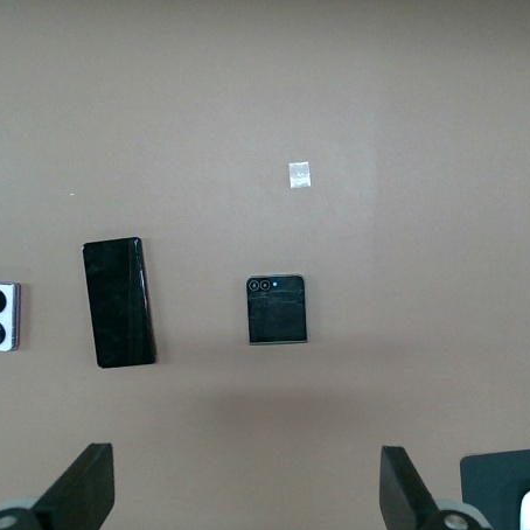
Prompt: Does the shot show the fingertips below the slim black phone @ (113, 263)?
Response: Yes.

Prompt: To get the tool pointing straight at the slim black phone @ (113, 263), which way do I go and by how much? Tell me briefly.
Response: Just 7.5 inches left and 2.2 inches up.

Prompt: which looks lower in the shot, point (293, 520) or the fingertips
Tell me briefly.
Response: Point (293, 520) is lower in the shot.

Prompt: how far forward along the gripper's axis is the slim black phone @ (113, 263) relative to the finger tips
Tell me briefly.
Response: Around 15.5 inches forward.

